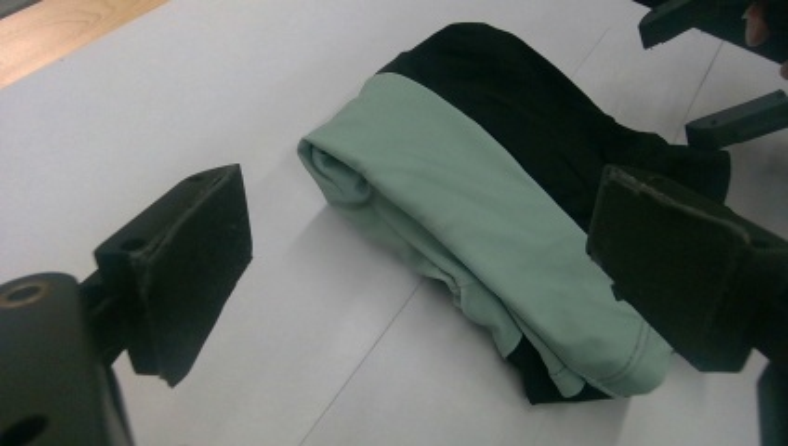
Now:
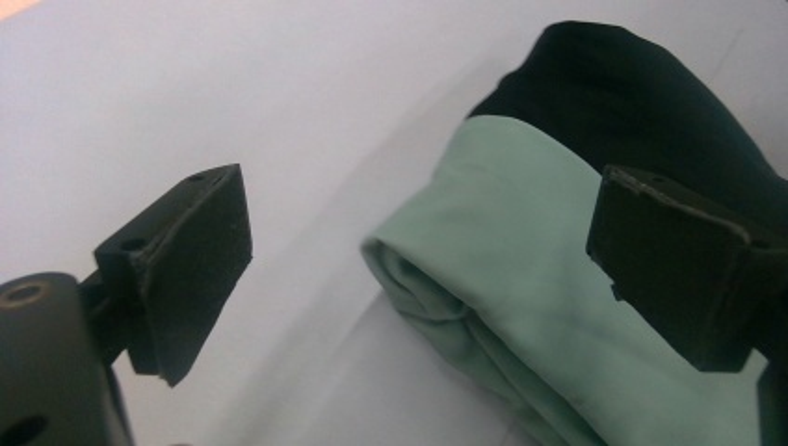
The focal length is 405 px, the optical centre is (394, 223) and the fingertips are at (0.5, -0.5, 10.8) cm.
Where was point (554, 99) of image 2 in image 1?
[431, 64]
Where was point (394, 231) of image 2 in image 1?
[321, 135]
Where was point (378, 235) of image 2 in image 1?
[308, 138]
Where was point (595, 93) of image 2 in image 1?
[458, 60]
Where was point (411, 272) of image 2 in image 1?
[331, 163]
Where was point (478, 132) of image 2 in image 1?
[379, 82]
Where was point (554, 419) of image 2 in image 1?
[424, 247]
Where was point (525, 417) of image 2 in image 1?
[413, 259]
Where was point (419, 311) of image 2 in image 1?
[339, 195]
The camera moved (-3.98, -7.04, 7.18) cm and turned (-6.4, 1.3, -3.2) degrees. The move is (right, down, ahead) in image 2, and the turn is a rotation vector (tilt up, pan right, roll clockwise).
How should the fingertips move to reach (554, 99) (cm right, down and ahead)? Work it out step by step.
Same point in image 1: (431, 64)
Lens distortion: small
Without the rotation = (431, 64) rotated by (6.4, -1.3, 3.2) degrees = (434, 12)
Shift in x = 434 - 554 = -120 px
Pixels from centre = 434 - 394 = 40 px
Depth = (focal length * move right - pixels from centre * move ahead) / shift = (405 * (-3.98) - 40 * 7.18) / (-120) = (-1611.9 - 287.2) / (-120) = -1899.1 / (-120) = 15.8 cm
Right of the camera = (x - centre x) * depth / focal length = (554 - 394) * 15.8 / 405 = 6.2 cm
Down from the camera = (y - centre y) * depth / focal length = (99 - 223) * 15.8 / 405 = -4.8 cm
Offset = (right, down, depth) - fingertips = (6.2, -4.8, 15.8) - (0.5, -0.5, 10.8) = (5.7, -4.3, 5.0) cm
Would the fingertips close on that exact spot? no
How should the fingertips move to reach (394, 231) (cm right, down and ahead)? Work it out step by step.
Same point in image 1: (321, 135)
Lens distortion: small
Without the rotation = (321, 135) rotated by (6.4, -1.3, 3.2) degrees = (315, 81)
Shift in y = 81 - 231 = -150 px
Pixels from centre = 81 - 223 = -142 px
Depth = (focal length * move down - pixels from centre * move ahead) / shift = (405 * (-7.04) - (-142) * 7.18) / (-150) = (-2851.2 - (-1019.56)) / (-150) = -1831.64 / (-150) = 12.2 cm
Right of the camera = (x - centre x) * depth / focal length = (394 - 394) * 12.2 / 405 = 0.0 cm
Down from the camera = (y - centre y) * depth / focal length = (231 - 223) * 12.2 / 405 = 0.2 cm
Offset = (right, down, depth) - fingertips = (0.0, 0.2, 12.2) - (0.5, -0.5, 10.8) = (-0.5, 0.7, 1.4) cm
Would the fingertips close on that exact spot? maybe
